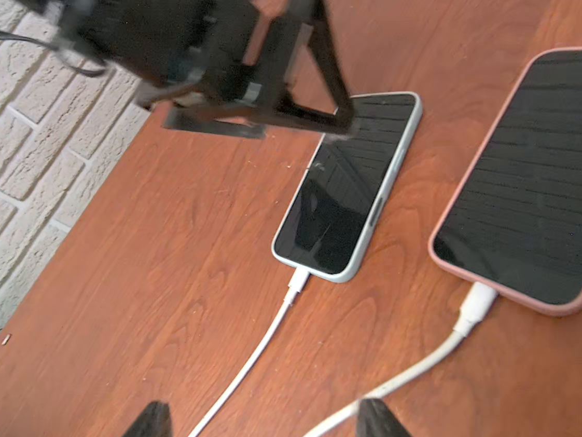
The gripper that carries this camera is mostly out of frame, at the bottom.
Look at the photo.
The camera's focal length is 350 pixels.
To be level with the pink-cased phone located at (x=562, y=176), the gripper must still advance 0.117 m.
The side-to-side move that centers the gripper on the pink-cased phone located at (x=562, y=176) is 0.158 m right.
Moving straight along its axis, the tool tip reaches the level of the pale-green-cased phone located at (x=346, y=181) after 0.198 m.
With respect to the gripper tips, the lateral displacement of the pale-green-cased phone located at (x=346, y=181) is 0.061 m right.
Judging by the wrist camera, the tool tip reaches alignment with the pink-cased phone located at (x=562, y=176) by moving up.
